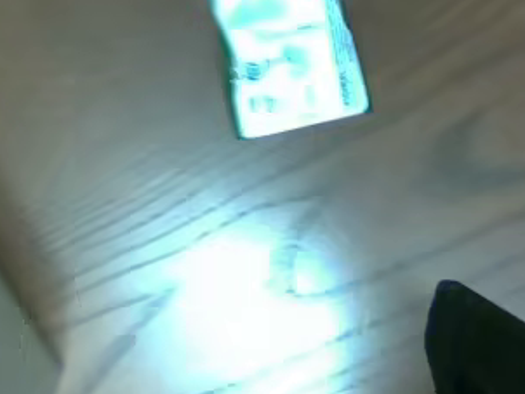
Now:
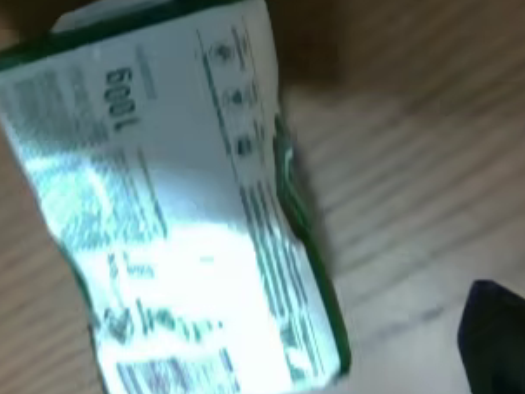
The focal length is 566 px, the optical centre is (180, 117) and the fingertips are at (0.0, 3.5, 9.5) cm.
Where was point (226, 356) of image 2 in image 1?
[310, 90]
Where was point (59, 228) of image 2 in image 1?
[222, 15]
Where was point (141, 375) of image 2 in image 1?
[260, 104]
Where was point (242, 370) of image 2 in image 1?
[318, 99]
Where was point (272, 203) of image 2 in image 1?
[337, 1]
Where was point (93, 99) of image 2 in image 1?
out of view
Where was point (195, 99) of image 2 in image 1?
out of view
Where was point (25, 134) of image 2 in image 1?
out of view
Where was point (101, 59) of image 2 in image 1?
out of view
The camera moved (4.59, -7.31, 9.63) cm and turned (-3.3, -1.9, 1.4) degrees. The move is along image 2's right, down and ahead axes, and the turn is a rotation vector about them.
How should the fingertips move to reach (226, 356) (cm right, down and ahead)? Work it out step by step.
Same point in image 1: (310, 90)
Lens distortion: small
With the camera's turn undone = (310, 90) rotated by (3.3, 1.9, -1.4) degrees = (329, 53)
Shift in y = 53 - 356 = -303 px
Pixels from centre = 53 - 117 = -64 px
Depth = (focal length * move down - pixels from centre * move ahead) / shift = (566 * (-7.31) - (-64) * 9.63) / (-303) = (-4137.46 - (-616.32)) / (-303) = -3521.14 / (-303) = 11.6 cm
Right of the camera = (x - centre x) * depth / focal length = (226 - 180) * 11.6 / 566 = 0.9 cm
Down from the camera = (y - centre y) * depth / focal length = (356 - 117) * 11.6 / 566 = 4.9 cm
From the fingertips = (right, down, depth) - fingertips = (0.9, 4.9, 11.6) - (0.0, 3.5, 9.5) = (0.9, 1.4, 2.1) cm
If I closed now, would that point be between the fingertips? no
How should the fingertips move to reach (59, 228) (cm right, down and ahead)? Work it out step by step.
Same point in image 1: (222, 15)
Lens distortion: small
With the camera's turn undone = (222, 15) rotated by (3.3, 1.9, -1.4) degrees = (239, -21)
Shift in y = -21 - 228 = -249 px
Pixels from centre = -21 - 117 = -138 px
Depth = (focal length * move down - pixels from centre * move ahead) / shift = (566 * (-7.31) - (-138) * 9.63) / (-249) = (-4137.46 - (-1328.94)) / (-249) = -2808.52 / (-249) = 11.3 cm
Right of the camera = (x - centre x) * depth / focal length = (59 - 180) * 11.3 / 566 = -2.4 cm
Down from the camera = (y - centre y) * depth / focal length = (228 - 117) * 11.3 / 566 = 2.2 cm
From the fingertips = (right, down, depth) - fingertips = (-2.4, 2.2, 11.3) - (0.0, 3.5, 9.5) = (-2.4, -1.3, 1.8) cm
If I closed now, would that point be between the fingertips? no
